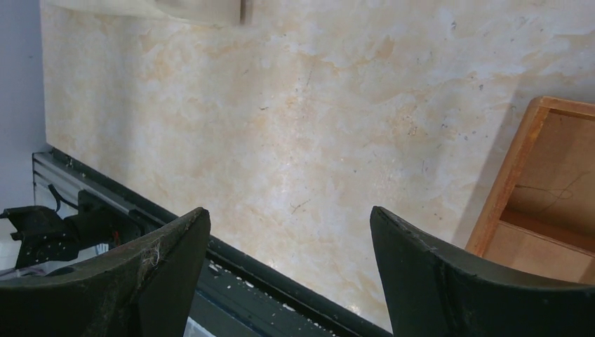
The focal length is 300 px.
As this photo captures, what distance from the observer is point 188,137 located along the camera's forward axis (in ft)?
1.405

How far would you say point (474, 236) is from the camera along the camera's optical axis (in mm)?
249

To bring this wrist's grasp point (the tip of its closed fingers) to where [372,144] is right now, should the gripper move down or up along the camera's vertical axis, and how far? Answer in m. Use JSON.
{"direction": "up", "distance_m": 0.046}

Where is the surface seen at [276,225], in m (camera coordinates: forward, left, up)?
(0.374, 0.026, -0.067)

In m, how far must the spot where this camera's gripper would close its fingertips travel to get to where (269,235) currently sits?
0.243

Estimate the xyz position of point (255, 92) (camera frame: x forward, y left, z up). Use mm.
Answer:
(359, 51, 93)

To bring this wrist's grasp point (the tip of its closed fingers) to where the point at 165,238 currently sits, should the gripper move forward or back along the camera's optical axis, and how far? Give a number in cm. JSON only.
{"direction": "back", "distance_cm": 4.9}

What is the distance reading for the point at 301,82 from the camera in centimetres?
32.8

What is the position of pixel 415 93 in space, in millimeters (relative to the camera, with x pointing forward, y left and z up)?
(273, -106, 70)

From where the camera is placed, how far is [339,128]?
314 mm

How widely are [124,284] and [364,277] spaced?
0.290 metres

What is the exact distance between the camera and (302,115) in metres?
0.333

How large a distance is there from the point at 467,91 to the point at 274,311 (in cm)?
33.5

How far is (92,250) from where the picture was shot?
0.545m

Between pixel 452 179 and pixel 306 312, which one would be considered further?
pixel 306 312

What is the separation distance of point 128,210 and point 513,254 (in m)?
0.552

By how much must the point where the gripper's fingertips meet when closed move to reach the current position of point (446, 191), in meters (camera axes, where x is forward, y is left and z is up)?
(0.124, -0.138, 0.002)

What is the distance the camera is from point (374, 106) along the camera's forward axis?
293 mm

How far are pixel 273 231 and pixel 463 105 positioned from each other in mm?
247

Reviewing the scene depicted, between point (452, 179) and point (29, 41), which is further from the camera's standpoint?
point (29, 41)

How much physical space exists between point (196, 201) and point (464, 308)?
41.5 cm

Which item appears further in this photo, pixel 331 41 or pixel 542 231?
pixel 331 41

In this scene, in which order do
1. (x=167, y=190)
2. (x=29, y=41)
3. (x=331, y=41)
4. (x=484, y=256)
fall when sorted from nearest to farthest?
(x=484, y=256)
(x=331, y=41)
(x=167, y=190)
(x=29, y=41)

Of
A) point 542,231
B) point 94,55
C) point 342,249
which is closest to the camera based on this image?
point 542,231

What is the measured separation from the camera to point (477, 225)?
0.832ft

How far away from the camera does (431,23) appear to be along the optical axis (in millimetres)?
258

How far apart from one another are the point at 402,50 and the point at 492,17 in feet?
0.231
